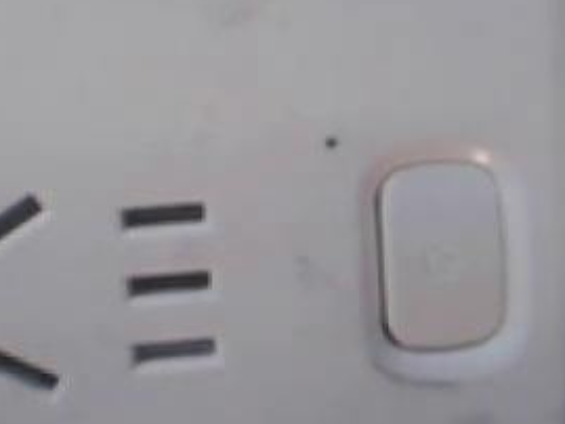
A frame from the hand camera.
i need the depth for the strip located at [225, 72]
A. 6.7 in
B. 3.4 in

B

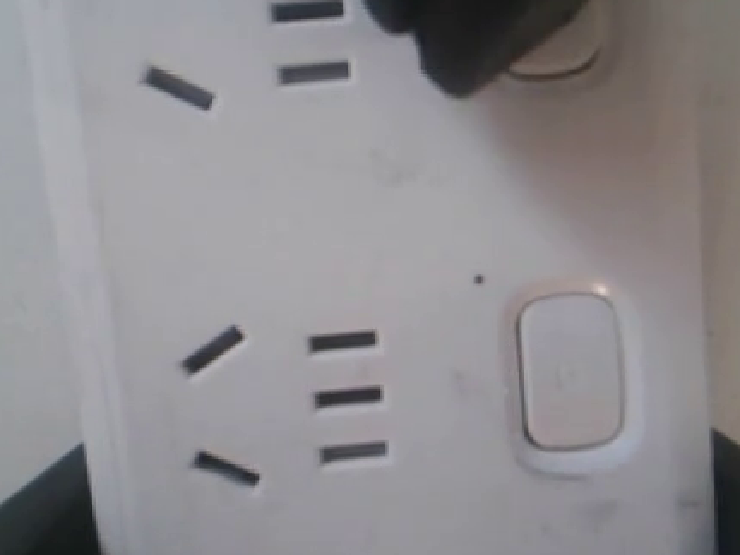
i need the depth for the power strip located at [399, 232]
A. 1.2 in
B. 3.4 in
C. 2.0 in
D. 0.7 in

B

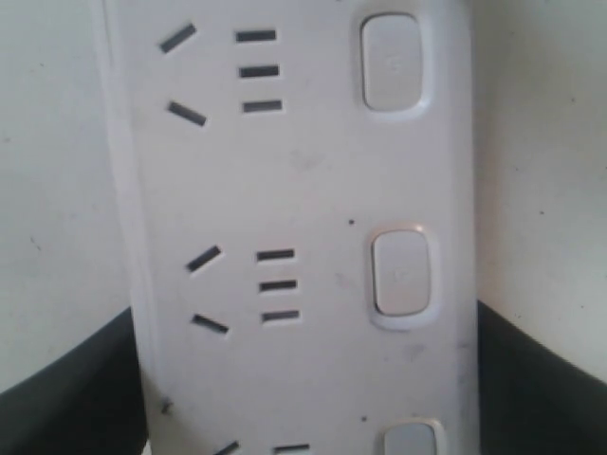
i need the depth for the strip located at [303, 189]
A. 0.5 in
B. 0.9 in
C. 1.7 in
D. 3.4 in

D

